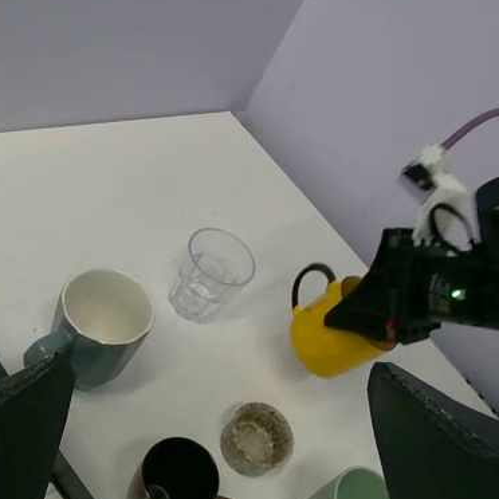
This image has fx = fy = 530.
(1) Suppose the frame gets spun around a half turn. Would the beige-brown cup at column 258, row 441 then be to the right or left of the black mug at column 175, row 486?
Solution: left
(2) From the camera's view, the space between the grey mug at column 102, row 318 and the beige-brown cup lies on which side of the beige-brown cup, right or left?
Solution: left
(3) Which way should the yellow mug at column 329, row 352 be pushed to move it toward the nearest side edge of the photo, right or left?
Solution: right
(4) In a swap of the black mug at column 175, row 486 and the yellow mug at column 329, row 352, is the black mug at column 175, row 486's trip across the image toward the left or right?
Solution: right
